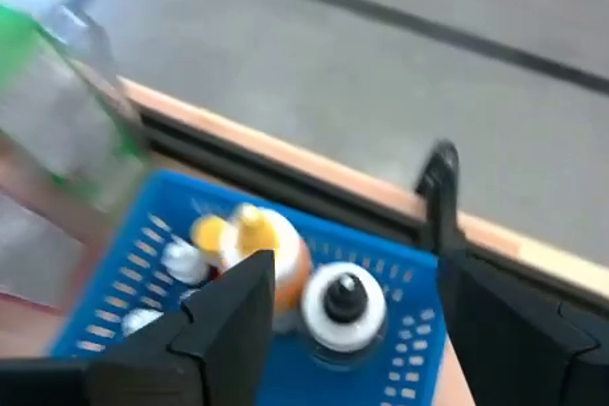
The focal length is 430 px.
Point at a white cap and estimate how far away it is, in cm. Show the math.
Location: (185, 265)
Endpoints: (165, 250), (205, 276)
Size in the image = √((205 − 165)² + (276 − 250)²) = 48 px
Physical size ≈ 2.4 cm
Distance from the camera = focal length × physical size / size in the image = 430 × 2.4 / 48 = 21.5 cm
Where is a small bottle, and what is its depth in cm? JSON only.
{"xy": [344, 302], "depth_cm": 16.0}
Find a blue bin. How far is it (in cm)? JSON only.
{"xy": [363, 404], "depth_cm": 21.5}
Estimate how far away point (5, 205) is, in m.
0.177
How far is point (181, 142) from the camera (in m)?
0.264
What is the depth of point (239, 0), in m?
1.510
